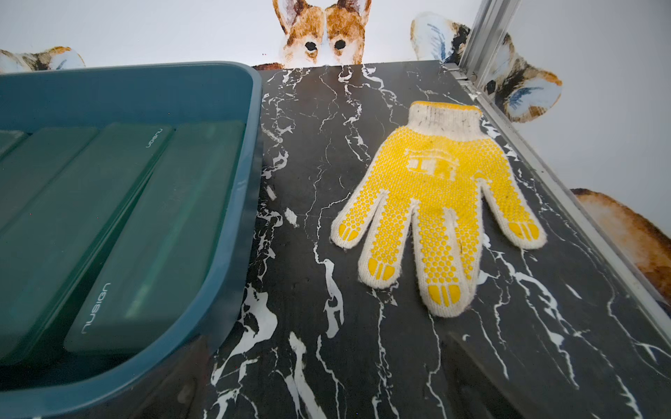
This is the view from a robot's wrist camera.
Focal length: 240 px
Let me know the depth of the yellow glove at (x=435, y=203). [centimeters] around 20.1 centimeters
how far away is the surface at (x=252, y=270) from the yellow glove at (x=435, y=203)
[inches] around 6.2 inches
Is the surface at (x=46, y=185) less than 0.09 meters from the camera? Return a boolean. false
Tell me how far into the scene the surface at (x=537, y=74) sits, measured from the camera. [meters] around 0.317 meters
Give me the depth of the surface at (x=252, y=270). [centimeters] around 17.8 centimeters
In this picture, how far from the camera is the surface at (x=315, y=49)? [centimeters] around 38.9 centimeters
